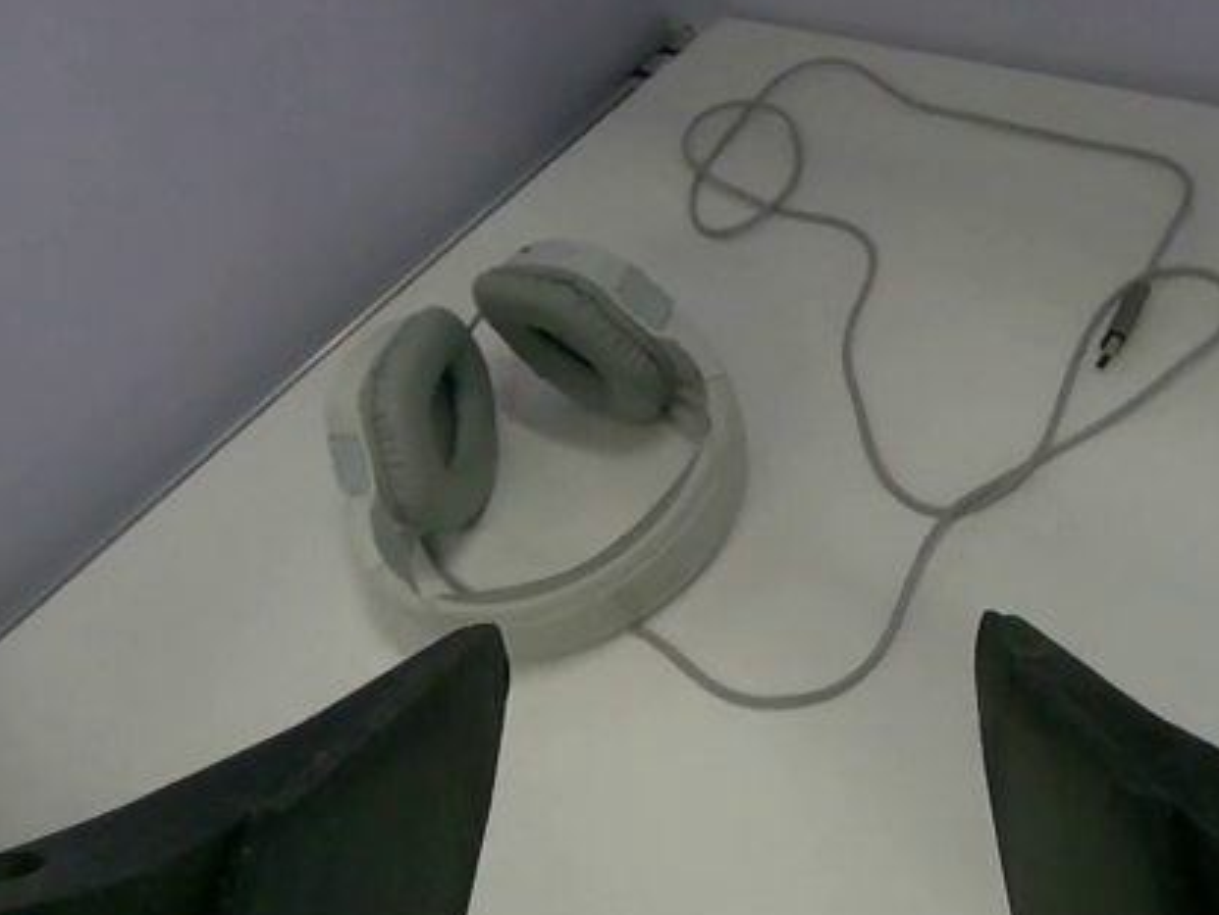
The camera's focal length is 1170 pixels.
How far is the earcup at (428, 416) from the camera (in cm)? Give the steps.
Actual span: about 10.3 cm
Opposite edges: (414, 314), (444, 530)
Span in pixels = sqrt((444 - 414)^2 + (530 - 314)^2) = 218 px
Distance = focal length * actual span / span in pixels = 1170 * 10.3 / 218 = 55.3 cm
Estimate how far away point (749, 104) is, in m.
0.744
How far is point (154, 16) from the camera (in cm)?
63.6
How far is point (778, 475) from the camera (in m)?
0.535
